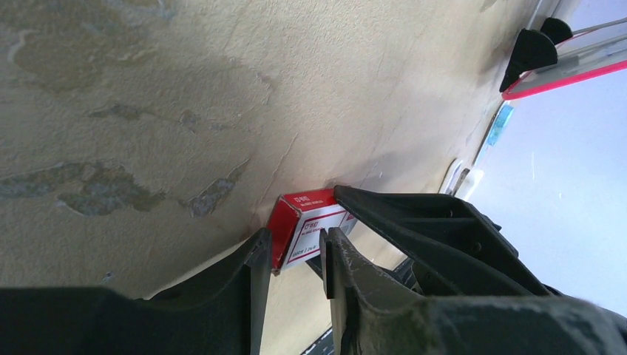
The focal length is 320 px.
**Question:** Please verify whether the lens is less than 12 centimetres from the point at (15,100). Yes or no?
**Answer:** Yes.

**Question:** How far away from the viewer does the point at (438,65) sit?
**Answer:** 22.2 centimetres.

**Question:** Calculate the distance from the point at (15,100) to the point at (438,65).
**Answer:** 22.5 centimetres.

